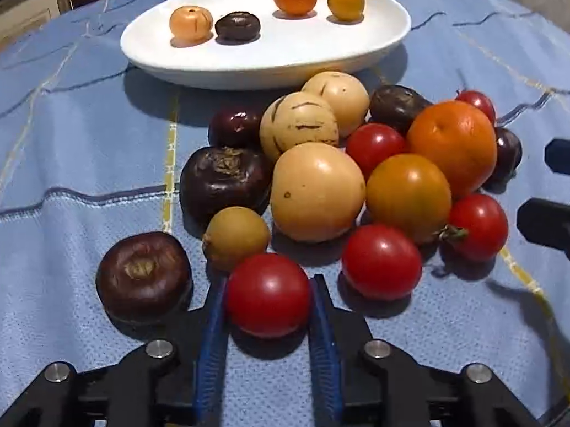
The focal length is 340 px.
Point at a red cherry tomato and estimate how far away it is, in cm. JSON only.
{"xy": [269, 295], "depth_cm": 10.6}
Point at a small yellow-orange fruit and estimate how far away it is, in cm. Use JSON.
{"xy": [345, 2], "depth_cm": 27.5}
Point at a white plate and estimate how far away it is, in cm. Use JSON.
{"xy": [267, 65], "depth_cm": 18.3}
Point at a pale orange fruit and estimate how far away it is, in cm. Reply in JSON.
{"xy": [191, 25], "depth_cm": 26.8}
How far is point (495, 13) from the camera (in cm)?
32.2
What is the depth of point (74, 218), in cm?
16.5
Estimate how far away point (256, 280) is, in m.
0.108
